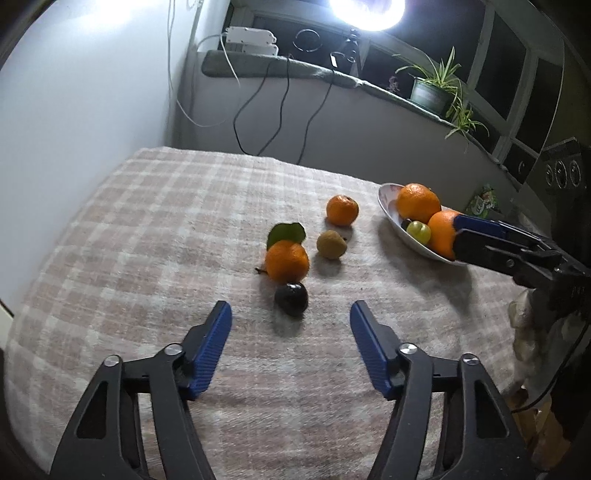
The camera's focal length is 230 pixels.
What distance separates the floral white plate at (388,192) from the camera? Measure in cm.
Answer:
32.3 cm.
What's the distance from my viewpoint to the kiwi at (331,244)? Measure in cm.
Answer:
21.5 cm.
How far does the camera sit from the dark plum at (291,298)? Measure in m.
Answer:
0.161 m.
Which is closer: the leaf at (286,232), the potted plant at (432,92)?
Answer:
The leaf.
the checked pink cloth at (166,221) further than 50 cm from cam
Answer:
No.
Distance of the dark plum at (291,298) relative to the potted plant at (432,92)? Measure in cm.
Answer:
82.5 cm.
